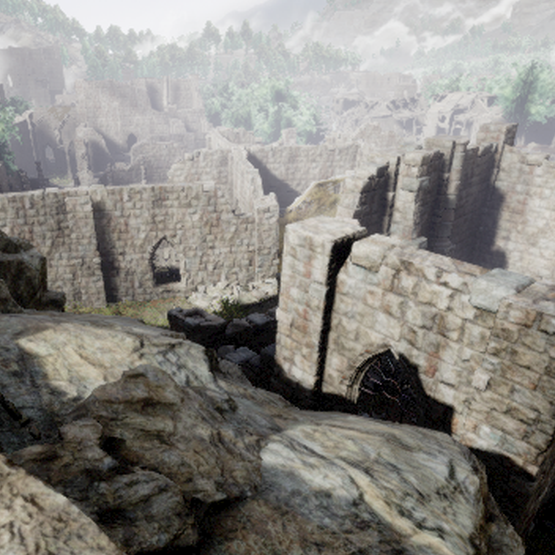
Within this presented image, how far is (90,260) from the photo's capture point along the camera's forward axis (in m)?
26.6

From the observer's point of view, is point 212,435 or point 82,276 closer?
point 212,435

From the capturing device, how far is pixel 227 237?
28456 millimetres

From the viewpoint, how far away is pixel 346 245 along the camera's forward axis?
36.4ft

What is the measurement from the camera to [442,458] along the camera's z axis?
19.7 ft

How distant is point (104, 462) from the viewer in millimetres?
4186

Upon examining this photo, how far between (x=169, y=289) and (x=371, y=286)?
65.3 ft

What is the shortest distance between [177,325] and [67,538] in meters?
13.9

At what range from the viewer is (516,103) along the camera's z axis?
3410 inches

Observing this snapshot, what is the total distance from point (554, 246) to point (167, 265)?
22.0 meters

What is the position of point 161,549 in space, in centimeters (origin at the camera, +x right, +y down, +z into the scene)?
(-94, 221, 385)

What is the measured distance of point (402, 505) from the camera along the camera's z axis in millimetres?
4910

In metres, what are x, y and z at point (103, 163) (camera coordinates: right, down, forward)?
(-25.98, -16.77, 73.20)

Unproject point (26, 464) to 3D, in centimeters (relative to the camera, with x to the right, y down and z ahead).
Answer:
(-213, 158, 393)

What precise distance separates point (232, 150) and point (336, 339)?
1061 inches

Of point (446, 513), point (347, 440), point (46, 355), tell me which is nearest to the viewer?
point (446, 513)

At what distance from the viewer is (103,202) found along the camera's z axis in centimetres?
2598

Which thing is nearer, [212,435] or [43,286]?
[212,435]

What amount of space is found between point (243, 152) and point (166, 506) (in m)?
32.3

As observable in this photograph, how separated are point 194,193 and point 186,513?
2410 cm

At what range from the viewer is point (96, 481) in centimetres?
403

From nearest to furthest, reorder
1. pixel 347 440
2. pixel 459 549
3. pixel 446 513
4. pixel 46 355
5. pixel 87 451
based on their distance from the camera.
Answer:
pixel 87 451 → pixel 459 549 → pixel 446 513 → pixel 347 440 → pixel 46 355

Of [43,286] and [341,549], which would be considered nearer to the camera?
[341,549]
